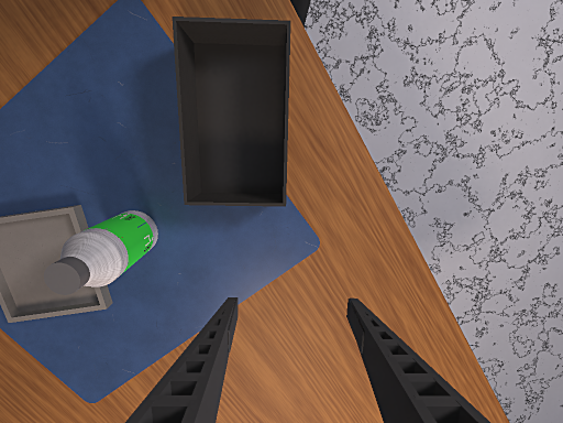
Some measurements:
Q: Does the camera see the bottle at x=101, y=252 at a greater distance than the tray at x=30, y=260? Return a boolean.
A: false
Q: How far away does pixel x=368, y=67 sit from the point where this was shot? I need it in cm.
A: I'd say 114.8 cm.
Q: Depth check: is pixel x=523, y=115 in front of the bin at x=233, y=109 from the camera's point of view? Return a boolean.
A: false
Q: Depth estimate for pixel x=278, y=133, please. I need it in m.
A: Looks like 0.331 m.
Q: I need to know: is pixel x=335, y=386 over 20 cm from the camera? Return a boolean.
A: true
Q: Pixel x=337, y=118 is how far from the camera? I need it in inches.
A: It's 13.1 in away.
